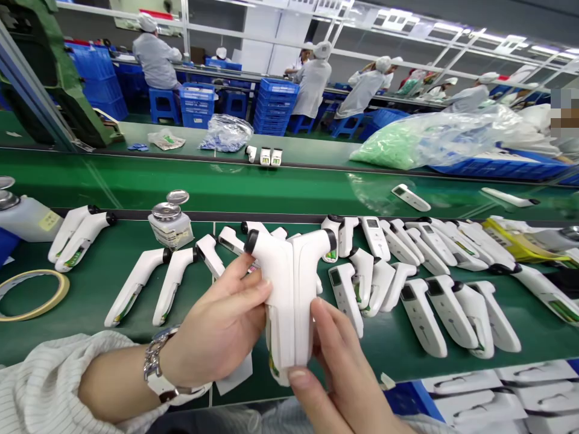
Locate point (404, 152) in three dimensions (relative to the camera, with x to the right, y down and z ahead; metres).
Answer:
(0.428, -0.331, 0.874)

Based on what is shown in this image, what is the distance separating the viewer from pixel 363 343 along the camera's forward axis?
0.326 meters

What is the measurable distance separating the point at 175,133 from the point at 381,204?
106.6 centimetres

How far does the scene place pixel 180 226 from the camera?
27.3 centimetres

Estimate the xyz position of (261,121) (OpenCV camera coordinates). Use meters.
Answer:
(-0.354, -1.587, 2.380)

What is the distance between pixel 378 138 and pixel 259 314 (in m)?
0.964

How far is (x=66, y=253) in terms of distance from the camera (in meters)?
0.222

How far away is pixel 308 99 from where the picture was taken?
255.5 cm

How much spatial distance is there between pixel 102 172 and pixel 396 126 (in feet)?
3.897

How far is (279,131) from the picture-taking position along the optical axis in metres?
2.644

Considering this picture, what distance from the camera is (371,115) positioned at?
3842 millimetres

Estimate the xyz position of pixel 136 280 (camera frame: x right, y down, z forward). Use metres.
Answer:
(-0.224, 0.126, 0.233)

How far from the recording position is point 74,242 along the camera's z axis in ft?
0.776

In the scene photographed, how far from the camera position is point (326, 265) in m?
0.411

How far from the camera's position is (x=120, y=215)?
1.072ft
